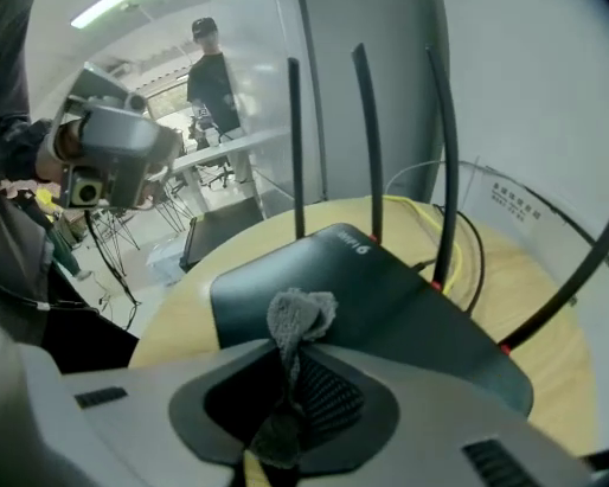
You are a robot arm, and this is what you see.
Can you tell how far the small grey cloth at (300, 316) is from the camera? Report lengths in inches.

Maybe 3.9 inches.

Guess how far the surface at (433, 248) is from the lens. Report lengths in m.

The surface at (433, 248) sits about 0.226 meters away.

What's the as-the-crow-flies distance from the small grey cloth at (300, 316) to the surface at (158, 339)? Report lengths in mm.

Close to 199 millimeters.

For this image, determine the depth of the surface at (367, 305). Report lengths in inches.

Looks like 5.1 inches.

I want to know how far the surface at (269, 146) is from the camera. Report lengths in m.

About 0.483 meters.

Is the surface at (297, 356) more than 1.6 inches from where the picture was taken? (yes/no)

Yes

